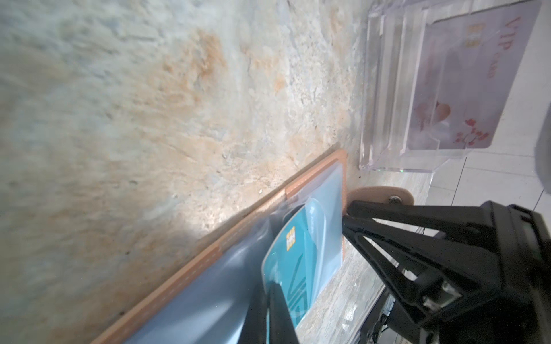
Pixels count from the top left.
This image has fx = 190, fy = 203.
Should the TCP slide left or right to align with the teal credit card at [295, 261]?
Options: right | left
right

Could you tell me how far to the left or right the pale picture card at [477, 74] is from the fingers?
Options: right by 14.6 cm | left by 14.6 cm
right by 14.6 cm

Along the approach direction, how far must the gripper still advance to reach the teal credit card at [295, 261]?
2.0 cm

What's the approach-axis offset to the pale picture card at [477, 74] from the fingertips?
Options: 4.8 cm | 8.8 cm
8.8 cm

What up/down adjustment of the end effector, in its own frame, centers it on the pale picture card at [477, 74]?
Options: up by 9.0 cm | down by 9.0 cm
up by 9.0 cm

